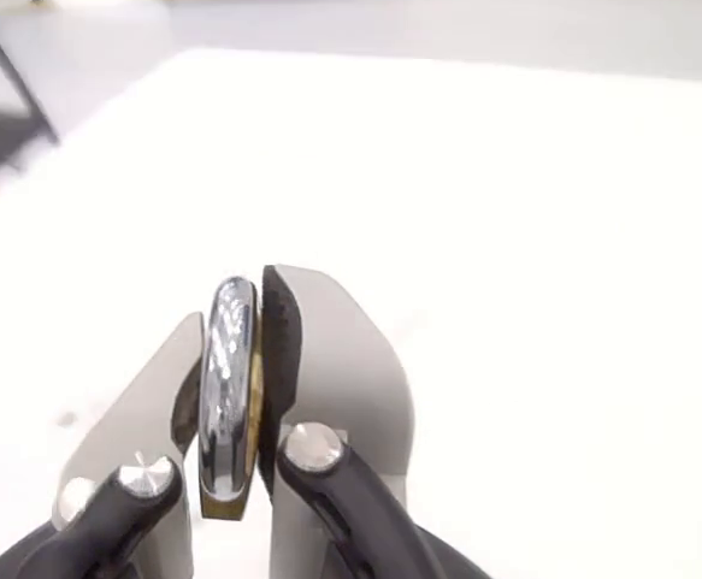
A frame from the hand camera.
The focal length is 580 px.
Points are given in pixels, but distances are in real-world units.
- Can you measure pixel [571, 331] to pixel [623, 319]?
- about 2.4 centimeters
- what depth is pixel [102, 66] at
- about 258.0 centimeters
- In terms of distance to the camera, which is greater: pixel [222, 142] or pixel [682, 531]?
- pixel [222, 142]
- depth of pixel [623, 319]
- about 29.2 centimeters
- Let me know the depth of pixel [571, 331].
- about 29.3 centimeters
